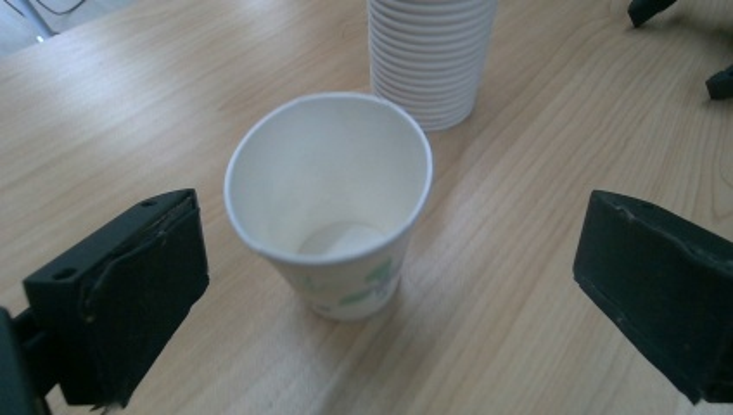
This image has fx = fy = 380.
From the spot at (57, 109), how far is the cup @ (331, 203)? In metres, please.
=> About 0.241m, straight-line.
Camera distance of the cup @ (331, 203)? In metres, please.
=> 0.193m from the camera.
How far from the camera would you say the spot at (57, 109) is? In metres, please.
=> The spot at (57, 109) sits about 0.279m away.
distance from the spot at (376, 258) to the spot at (495, 286)? In metres, please.
=> Best guess: 0.094m.
